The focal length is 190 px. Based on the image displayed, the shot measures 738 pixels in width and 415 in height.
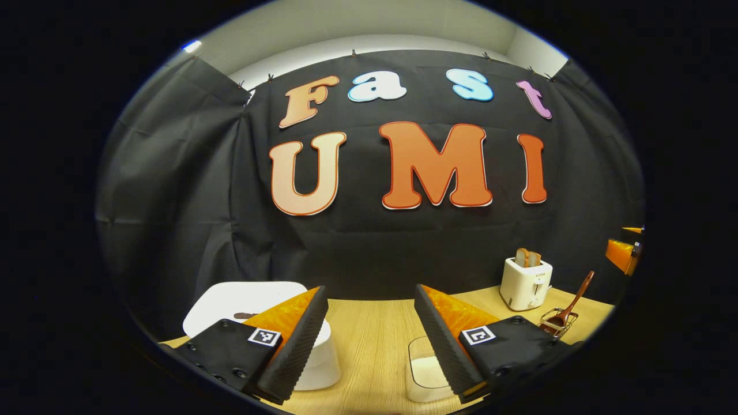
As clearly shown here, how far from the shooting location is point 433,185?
0.509 m

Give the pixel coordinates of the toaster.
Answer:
(525, 282)

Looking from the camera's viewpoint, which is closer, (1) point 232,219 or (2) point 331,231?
(2) point 331,231

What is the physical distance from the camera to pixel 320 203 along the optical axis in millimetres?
598

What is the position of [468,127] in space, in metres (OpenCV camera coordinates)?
(0.330, -0.310, 0.481)

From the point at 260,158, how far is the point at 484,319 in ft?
3.001

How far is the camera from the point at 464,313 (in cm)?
9.0

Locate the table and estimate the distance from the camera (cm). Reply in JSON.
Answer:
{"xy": [369, 334], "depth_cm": 41.6}

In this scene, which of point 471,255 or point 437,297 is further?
point 471,255

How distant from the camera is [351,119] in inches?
23.00

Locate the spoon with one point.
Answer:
(564, 317)

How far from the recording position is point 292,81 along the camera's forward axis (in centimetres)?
71.1

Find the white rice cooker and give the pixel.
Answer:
[244,295]

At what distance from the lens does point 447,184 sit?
1.641ft

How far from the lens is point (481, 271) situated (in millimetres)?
515

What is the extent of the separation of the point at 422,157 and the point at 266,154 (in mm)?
657

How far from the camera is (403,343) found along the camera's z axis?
0.356m

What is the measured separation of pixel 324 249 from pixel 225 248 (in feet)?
1.555

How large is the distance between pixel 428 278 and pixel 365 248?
0.801 feet

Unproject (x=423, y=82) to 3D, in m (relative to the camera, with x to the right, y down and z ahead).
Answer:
(0.216, -0.562, 0.522)
